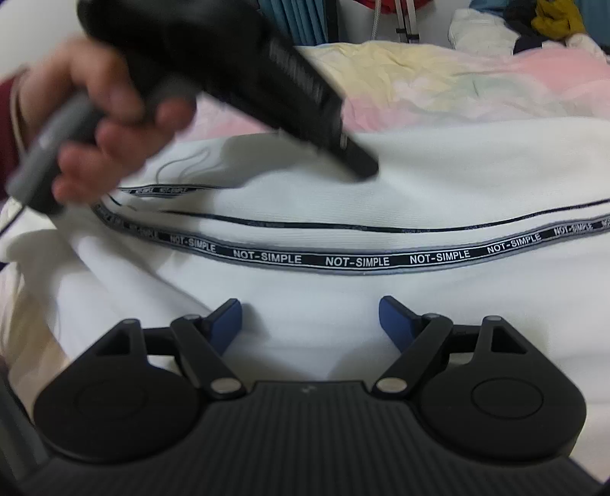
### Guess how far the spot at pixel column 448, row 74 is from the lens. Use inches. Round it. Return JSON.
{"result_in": 13}

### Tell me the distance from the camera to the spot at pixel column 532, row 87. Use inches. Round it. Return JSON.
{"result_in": 10}

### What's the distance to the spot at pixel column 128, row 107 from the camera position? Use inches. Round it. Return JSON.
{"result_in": 4}

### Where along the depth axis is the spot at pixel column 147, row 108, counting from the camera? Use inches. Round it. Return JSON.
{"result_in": 4}

